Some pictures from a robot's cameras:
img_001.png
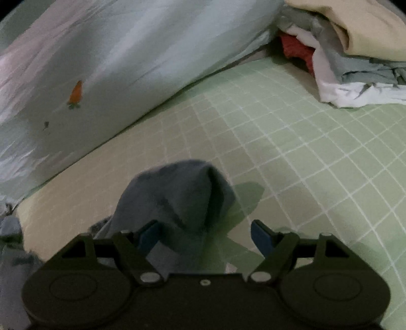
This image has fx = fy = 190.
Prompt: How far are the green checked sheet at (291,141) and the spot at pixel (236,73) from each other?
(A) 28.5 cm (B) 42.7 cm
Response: (A) 28.5 cm

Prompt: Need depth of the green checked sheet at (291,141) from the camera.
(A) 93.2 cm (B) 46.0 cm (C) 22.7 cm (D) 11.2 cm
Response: (C) 22.7 cm

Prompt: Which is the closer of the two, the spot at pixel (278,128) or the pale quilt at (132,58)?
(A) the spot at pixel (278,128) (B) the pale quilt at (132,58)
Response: (A) the spot at pixel (278,128)

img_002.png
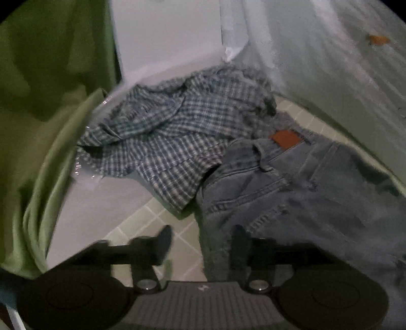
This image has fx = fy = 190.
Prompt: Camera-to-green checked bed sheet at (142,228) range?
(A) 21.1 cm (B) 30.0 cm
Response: (A) 21.1 cm

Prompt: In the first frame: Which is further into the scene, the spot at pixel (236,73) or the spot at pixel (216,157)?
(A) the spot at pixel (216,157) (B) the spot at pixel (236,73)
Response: (B) the spot at pixel (236,73)

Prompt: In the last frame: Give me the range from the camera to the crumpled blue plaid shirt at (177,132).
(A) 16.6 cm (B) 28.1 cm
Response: (B) 28.1 cm

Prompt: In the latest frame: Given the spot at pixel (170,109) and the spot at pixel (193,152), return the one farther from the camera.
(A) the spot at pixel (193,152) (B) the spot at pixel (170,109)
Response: (B) the spot at pixel (170,109)

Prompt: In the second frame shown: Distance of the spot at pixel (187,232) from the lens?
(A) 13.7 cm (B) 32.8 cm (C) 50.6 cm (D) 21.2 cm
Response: (D) 21.2 cm

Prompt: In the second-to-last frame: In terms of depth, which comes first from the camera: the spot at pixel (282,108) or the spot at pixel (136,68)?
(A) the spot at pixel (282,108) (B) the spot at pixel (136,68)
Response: (A) the spot at pixel (282,108)

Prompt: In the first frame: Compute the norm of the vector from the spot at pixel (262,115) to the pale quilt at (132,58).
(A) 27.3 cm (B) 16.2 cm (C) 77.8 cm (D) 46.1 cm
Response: (A) 27.3 cm

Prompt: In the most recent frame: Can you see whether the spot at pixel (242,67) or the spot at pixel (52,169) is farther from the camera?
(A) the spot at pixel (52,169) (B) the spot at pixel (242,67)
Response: (B) the spot at pixel (242,67)

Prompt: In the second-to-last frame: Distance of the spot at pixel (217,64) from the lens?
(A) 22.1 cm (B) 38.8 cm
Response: (B) 38.8 cm

